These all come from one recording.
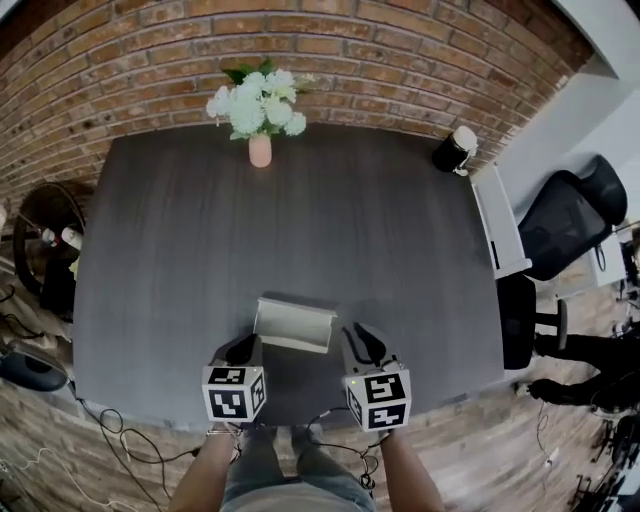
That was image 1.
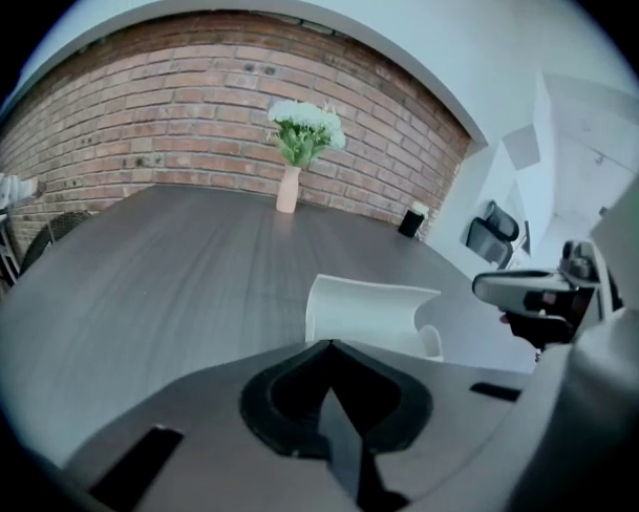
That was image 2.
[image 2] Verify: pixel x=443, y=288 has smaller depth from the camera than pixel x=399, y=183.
Yes.
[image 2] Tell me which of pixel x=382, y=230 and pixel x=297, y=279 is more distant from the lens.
Pixel x=382, y=230, I'd say.
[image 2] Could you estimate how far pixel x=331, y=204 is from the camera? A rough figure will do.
Its depth is about 664 mm.
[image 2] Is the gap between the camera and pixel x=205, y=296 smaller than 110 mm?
No.
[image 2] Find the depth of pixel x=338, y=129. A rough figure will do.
About 307 mm.
